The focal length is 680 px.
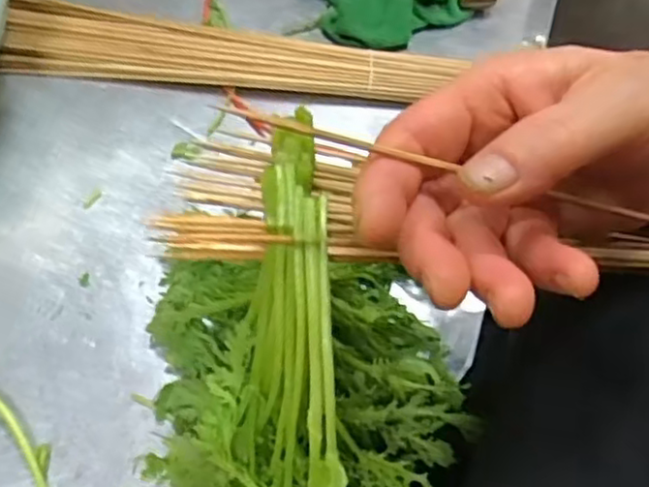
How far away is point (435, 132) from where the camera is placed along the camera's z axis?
0.712 ft

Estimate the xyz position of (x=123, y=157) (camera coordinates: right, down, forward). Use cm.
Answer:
(-14.8, -6.4, 48.0)

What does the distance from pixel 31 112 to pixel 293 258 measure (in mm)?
358

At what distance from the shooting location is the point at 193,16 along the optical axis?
0.57 m

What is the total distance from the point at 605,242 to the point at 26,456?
31.6 centimetres

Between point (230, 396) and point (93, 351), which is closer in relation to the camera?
point (230, 396)

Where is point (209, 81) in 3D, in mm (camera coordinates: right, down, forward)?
(-90, -126, 512)

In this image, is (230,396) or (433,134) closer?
(433,134)

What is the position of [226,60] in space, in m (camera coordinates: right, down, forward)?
(-0.077, -0.142, 0.510)

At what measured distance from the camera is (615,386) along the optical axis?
0.778 feet

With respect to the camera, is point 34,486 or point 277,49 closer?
point 34,486

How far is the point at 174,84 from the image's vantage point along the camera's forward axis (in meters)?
0.51

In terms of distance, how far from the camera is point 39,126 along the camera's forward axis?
1.609ft

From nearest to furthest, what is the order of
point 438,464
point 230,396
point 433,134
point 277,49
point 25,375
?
point 433,134, point 230,396, point 438,464, point 25,375, point 277,49

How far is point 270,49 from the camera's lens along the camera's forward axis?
0.51m

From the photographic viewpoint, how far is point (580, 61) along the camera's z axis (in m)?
0.22

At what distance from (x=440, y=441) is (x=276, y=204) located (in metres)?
0.18

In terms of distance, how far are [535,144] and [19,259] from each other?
0.36 metres

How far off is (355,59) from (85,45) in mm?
213

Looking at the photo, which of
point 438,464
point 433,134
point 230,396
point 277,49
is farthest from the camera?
point 277,49

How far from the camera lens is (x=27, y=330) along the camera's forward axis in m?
0.42

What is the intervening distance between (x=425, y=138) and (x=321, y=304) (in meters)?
0.06

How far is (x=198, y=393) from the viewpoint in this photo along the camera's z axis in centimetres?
37.7
